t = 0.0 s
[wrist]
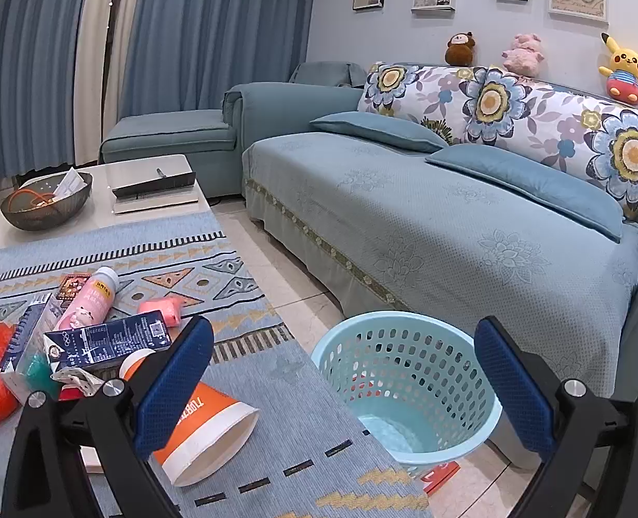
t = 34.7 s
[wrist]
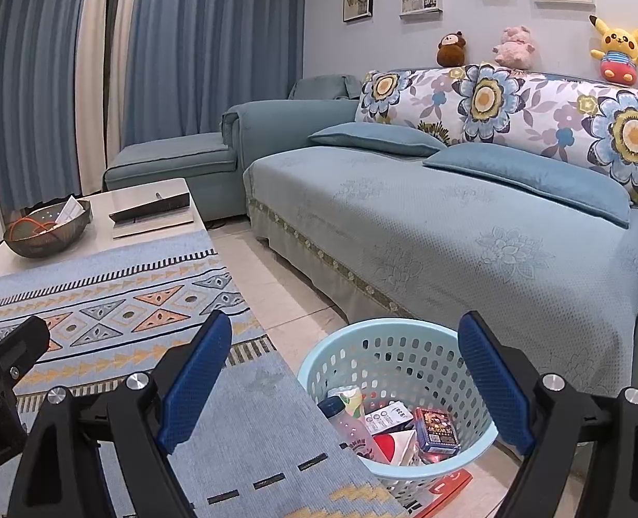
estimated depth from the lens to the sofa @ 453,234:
57.6 cm.
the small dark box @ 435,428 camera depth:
41.7 cm.
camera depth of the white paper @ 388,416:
50.5 cm.
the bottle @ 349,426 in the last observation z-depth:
38.3 cm.
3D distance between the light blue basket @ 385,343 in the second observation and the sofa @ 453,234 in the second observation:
25.1 cm.
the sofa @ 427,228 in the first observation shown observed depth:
63.6 cm.
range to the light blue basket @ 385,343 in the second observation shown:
49.4 cm.
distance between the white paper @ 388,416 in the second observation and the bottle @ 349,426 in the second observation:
15.6 cm.
